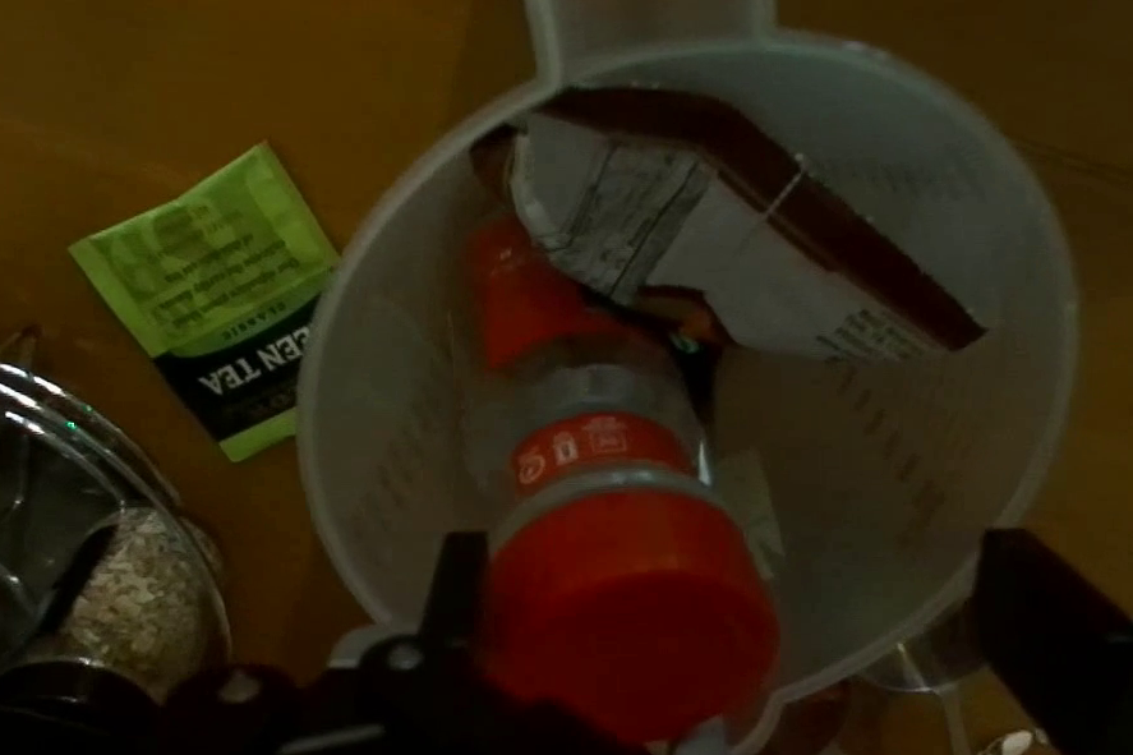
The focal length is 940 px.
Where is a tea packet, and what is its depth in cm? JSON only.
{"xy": [217, 293], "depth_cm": 27.2}
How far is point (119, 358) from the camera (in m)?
0.28
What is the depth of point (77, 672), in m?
0.22
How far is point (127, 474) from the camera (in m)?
0.27
